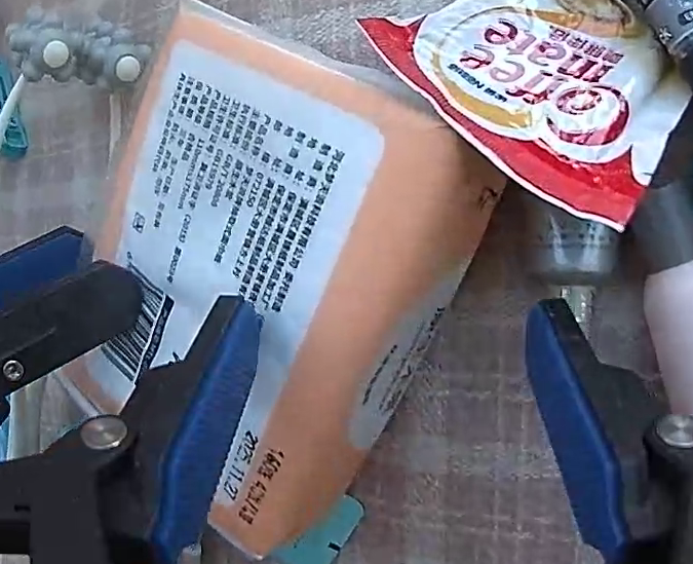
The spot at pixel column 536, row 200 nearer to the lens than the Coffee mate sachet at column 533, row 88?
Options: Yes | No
No

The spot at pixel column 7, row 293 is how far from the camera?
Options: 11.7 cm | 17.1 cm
17.1 cm

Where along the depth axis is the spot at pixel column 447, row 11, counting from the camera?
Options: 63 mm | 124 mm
124 mm

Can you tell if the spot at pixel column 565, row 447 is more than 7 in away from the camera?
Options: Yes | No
No

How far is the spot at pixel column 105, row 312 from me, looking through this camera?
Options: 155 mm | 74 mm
155 mm

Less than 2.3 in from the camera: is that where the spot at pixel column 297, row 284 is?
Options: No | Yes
No

